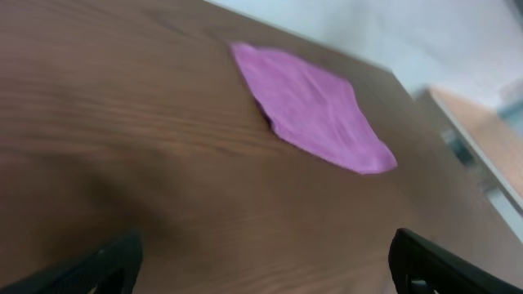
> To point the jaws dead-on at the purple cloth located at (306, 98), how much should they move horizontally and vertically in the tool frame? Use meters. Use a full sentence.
In the tool frame, pointing the fingers straight at the purple cloth located at (306, 98) calls for a shift of 0.08 meters to the right and 0.06 meters down.
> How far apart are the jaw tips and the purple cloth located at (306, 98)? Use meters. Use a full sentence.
The distance from the fingertips to the purple cloth located at (306, 98) is 0.42 meters.
